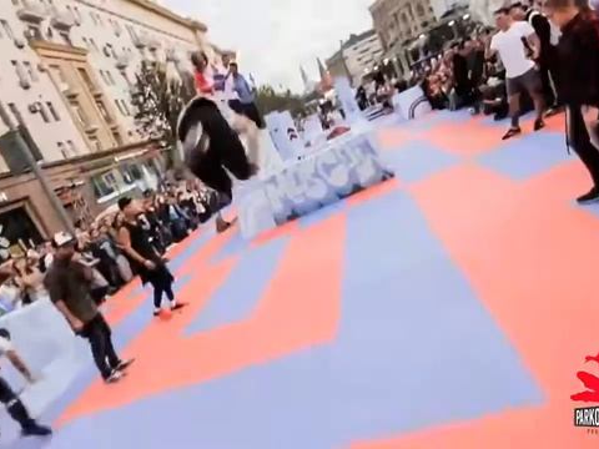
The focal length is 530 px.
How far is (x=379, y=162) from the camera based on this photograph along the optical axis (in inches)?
392

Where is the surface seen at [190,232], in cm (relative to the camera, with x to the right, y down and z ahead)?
(-358, 27, 1724)

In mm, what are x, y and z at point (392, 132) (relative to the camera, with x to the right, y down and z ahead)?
(2918, -2894, 16966)

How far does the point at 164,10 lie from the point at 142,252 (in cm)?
5944

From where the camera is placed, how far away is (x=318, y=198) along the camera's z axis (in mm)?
10270

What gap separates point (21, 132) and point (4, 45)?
1721cm

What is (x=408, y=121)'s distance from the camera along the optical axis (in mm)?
18355

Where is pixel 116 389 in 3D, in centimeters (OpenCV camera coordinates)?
(-206, 186, 587)

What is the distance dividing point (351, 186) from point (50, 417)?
6.33 m

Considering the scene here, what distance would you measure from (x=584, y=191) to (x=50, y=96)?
3155 cm

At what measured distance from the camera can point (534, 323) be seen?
3556 millimetres

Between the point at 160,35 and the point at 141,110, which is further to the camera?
the point at 160,35

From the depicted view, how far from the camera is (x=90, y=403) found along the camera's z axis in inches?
230

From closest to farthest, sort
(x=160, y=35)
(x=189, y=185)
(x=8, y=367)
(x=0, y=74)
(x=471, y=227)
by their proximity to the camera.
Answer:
(x=471, y=227), (x=8, y=367), (x=189, y=185), (x=0, y=74), (x=160, y=35)

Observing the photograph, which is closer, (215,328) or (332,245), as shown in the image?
(215,328)

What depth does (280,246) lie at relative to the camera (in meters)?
8.89

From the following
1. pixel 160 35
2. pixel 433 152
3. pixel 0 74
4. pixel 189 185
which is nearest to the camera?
pixel 433 152

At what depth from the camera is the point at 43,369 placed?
7164mm

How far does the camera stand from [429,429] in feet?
9.79

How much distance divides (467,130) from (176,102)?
2326 cm

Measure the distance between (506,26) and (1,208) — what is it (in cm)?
2063

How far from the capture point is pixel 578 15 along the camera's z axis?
4.45m

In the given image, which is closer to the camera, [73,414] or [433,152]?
[73,414]
